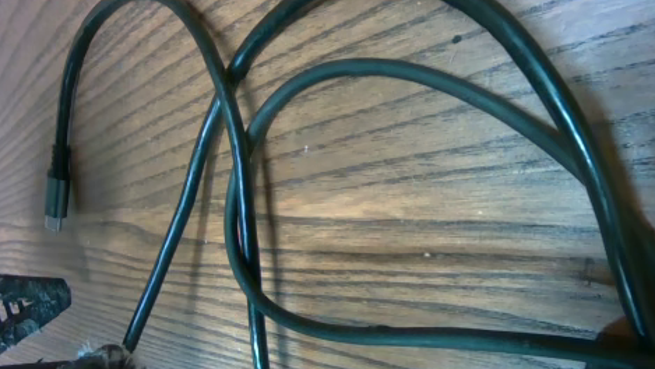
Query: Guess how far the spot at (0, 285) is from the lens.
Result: 21cm
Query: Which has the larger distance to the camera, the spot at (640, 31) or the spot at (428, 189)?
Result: The spot at (428, 189)
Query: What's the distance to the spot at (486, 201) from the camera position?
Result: 10cm
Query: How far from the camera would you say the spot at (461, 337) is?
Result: 11cm
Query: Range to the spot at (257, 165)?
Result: 15cm
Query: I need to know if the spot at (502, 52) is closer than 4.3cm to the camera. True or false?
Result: False
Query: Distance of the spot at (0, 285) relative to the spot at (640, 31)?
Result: 25cm
